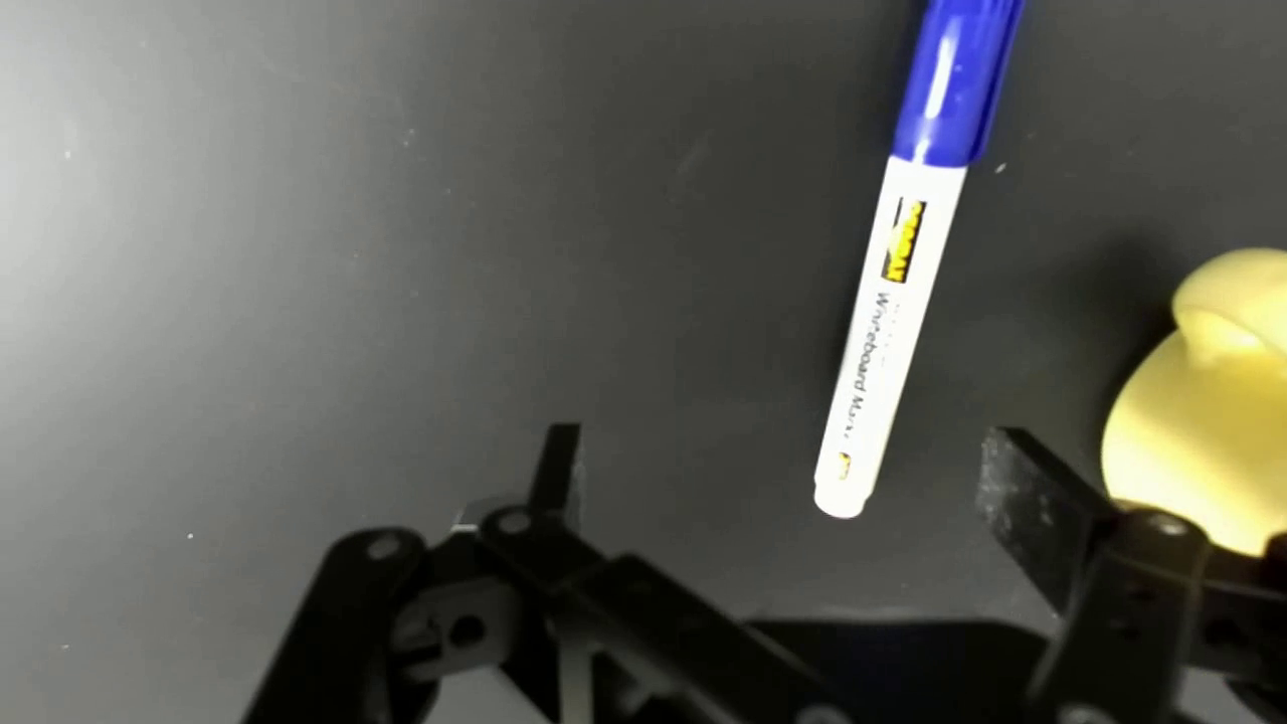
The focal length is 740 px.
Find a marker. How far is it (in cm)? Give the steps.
Position in the image: (894, 291)
Endpoints: (868, 242), (940, 262)
Span in pixels = √((940 - 868)² + (262 - 242)²) = 75 px
Actual span ≈ 1.6 cm
Depth = focal length × actual span / span in pixels = 740 × 1.6 / 75 = 15.8 cm
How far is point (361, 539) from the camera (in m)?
0.106
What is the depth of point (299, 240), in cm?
17.2
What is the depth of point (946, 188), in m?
0.154
